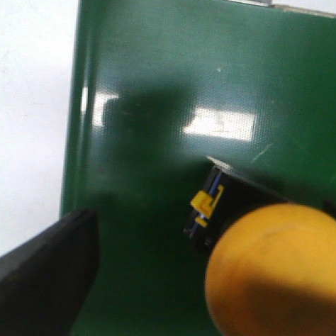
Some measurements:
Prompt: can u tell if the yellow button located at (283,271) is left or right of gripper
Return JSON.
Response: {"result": "right"}

